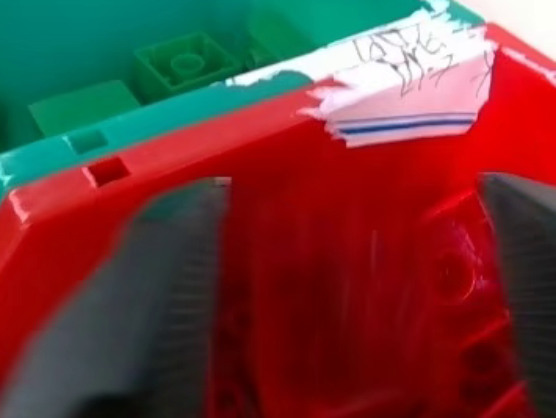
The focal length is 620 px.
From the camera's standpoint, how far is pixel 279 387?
15.2 cm

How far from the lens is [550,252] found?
76mm

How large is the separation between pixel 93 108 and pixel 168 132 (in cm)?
10.7

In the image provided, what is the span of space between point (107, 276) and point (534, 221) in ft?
0.182

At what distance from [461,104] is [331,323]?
0.072m

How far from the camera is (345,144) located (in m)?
0.153

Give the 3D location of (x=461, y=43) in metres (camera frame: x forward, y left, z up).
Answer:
(0.171, -0.053, 0.048)

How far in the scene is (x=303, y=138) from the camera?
0.144 meters

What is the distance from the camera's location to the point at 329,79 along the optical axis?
15.3 cm

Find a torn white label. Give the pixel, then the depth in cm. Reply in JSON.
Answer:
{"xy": [398, 72], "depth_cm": 15.8}

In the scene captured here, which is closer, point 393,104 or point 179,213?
point 179,213

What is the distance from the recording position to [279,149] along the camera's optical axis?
0.464ft

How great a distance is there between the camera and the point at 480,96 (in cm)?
17.6

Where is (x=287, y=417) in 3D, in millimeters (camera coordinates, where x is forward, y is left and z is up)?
(149, -2, -48)

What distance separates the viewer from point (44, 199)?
118mm

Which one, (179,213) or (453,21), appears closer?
(179,213)
